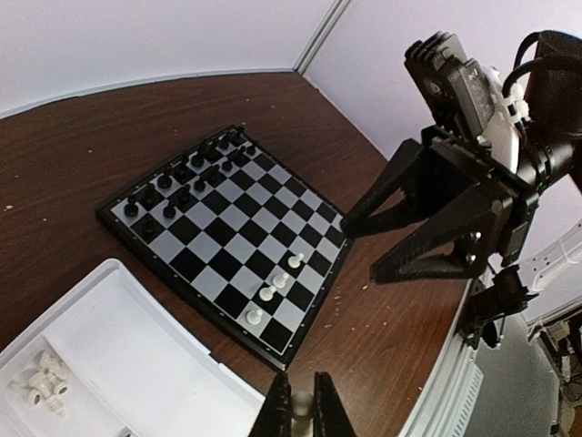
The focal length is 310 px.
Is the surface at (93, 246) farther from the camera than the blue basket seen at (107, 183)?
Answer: not in view
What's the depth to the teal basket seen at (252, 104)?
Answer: not found
Where along the depth axis is the surface at (68, 19), counting from the camera?
Answer: 0.287 meters
Is the separation between the board seen at (227, 218) and the camera under 0.6 meters?
Answer: yes
Determine the distance from the surface at (61, 181) to the surface at (314, 206).
Answer: 0.370 meters
